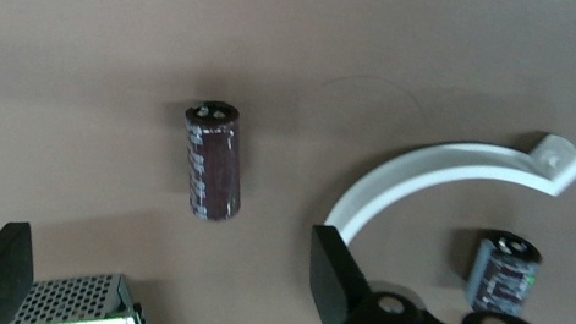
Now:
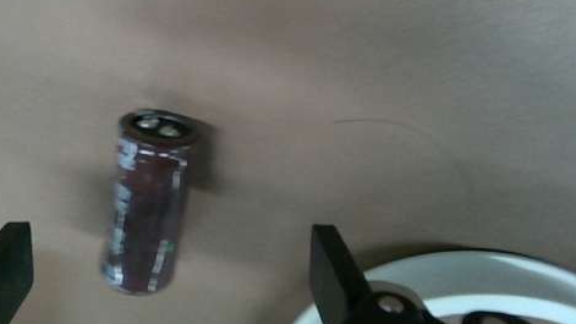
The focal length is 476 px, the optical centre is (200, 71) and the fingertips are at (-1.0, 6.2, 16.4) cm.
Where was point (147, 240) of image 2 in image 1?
[219, 185]
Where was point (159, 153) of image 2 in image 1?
[215, 130]
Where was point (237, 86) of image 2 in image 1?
[255, 74]
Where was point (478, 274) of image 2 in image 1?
[436, 159]
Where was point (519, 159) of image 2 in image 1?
[449, 81]
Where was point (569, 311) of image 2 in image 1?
[498, 170]
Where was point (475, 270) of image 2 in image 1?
[434, 158]
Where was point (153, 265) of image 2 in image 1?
[227, 202]
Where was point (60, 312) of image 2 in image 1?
[167, 247]
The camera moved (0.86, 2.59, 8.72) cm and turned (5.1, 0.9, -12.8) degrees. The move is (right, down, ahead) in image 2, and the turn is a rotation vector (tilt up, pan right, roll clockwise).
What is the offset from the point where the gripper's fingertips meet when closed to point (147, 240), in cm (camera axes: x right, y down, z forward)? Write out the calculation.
In image 1: (219, 185)
Lens distortion: small
With the camera's turn undone = (219, 185) rotated by (-5.1, -0.9, 12.8) degrees = (181, 231)
Shift in x = 181 − 147 = 34 px
Pixels from centre = 181 − 200 = -19 px
Depth = (focal length × move right − pixels from centre × move ahead) ÷ shift = (476 × 0.86 − (-19) × 8.72) ÷ 34 = (409.36 − (-165.68)) ÷ 34 = 575.04 ÷ 34 = 16.9 cm
Right of the camera = (x − centre x) × depth ÷ focal length = (147 − 200) × 16.9 ÷ 476 = -1.9 cm
Down from the camera = (y − centre y) × depth ÷ focal length = (240 − 71) × 16.9 ÷ 476 = 6.0 cm
From the fingertips = (right, down, depth) − fingertips = (-1.9, 6.0, 16.9) − (-1.0, 6.2, 16.4) = (-0.9, -0.2, 0.5) cm
Would the fingertips close on that exact spot? yes
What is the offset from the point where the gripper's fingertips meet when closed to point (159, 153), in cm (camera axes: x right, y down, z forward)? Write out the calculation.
In image 1: (215, 130)
Lens distortion: small
With the camera's turn undone = (215, 130) rotated by (-5.1, -0.9, 12.8) degrees = (189, 174)
Shift in x = 189 − 159 = 30 px
Pixels from centre = 189 − 200 = -11 px
Depth = (focal length × move right − pixels from centre × move ahead) ÷ shift = (476 × 0.86 − (-11) × 8.72) ÷ 30 = (409.36 − (-95.92)) ÷ 30 = 505.28 ÷ 30 = 16.8 cm
Right of the camera = (x − centre x) × depth ÷ focal length = (159 − 200) × 16.8 ÷ 476 = -1.4 cm
Down from the camera = (y − centre y) × depth ÷ focal length = (153 − 71) × 16.8 ÷ 476 = 2.9 cm
From the fingertips = (right, down, depth) − fingertips = (-1.4, 2.9, 16.8) − (-1.0, 6.2, 16.4) = (-0.4, -3.3, 0.4) cm
Would the fingertips close on that exact spot? no
